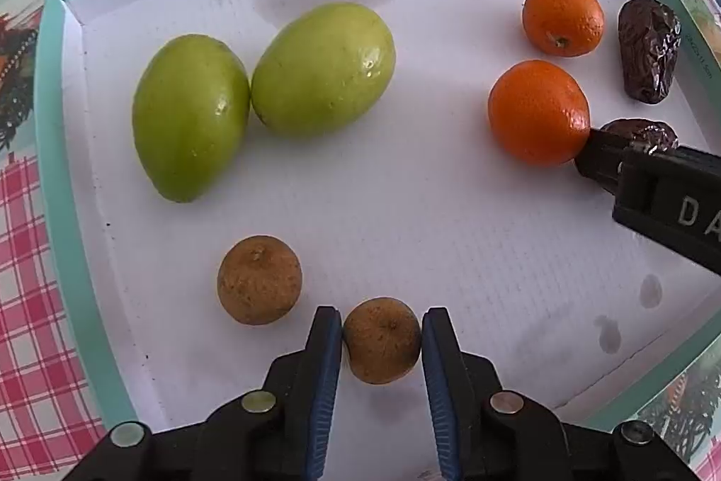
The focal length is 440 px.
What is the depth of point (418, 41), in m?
0.170
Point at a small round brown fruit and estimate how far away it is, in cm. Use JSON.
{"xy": [260, 273], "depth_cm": 11.7}
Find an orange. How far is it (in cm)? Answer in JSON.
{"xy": [535, 107], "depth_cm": 13.5}
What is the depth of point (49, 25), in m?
0.122
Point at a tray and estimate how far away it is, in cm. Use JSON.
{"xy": [409, 206], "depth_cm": 15.2}
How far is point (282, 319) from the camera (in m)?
0.137
